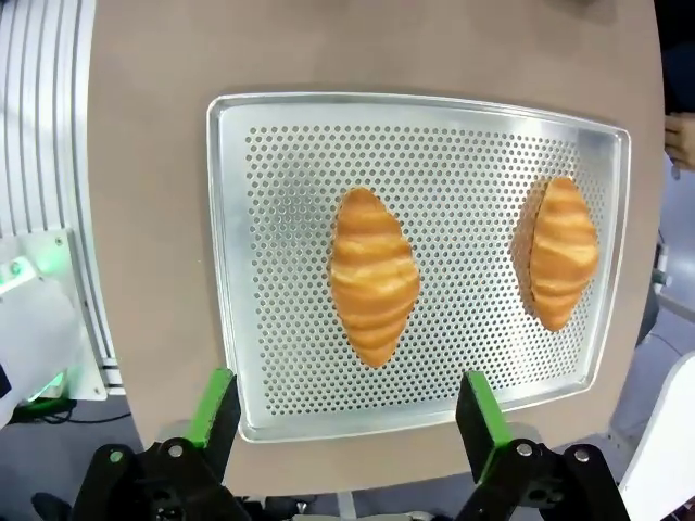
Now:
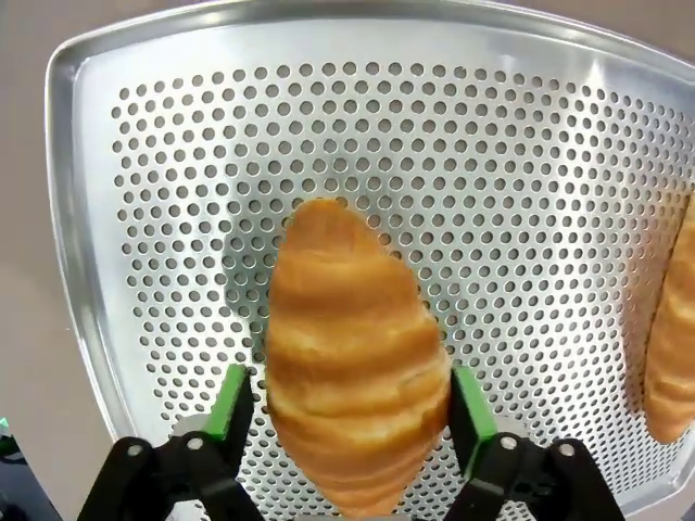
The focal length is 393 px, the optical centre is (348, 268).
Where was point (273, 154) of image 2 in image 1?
[332, 167]
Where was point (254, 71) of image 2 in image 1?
[324, 127]
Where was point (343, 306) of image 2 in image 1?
[371, 229]
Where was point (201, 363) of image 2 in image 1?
[287, 273]
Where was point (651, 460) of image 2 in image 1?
[555, 356]
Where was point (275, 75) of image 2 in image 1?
[333, 130]
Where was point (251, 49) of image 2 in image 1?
[323, 116]
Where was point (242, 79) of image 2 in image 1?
[318, 131]
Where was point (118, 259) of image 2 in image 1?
[246, 217]
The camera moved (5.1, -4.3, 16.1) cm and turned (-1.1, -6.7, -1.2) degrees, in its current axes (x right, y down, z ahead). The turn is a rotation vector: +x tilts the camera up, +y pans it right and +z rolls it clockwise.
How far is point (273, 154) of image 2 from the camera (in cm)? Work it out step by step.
Match in image 1: (332, 167)
Lens distortion: small
Without the rotation = (332, 167) rotated by (1.1, 6.7, 1.2) degrees = (380, 159)
Disparity in x = 380 - 273 = 107 px
Pixels from centre = 380 - 348 = 32 px
Depth = (focal length × move right - pixels from centre × move ahead) / disparity = (393 × 5.1 - 32 × 16.1) / 107 = (2004.3 - 515.2) / 107 = 1489.1 / 107 = 13.9 cm
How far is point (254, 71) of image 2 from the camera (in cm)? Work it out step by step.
Match in image 1: (324, 127)
Lens distortion: too large to triangulate
Depth ≈ 12.6 cm
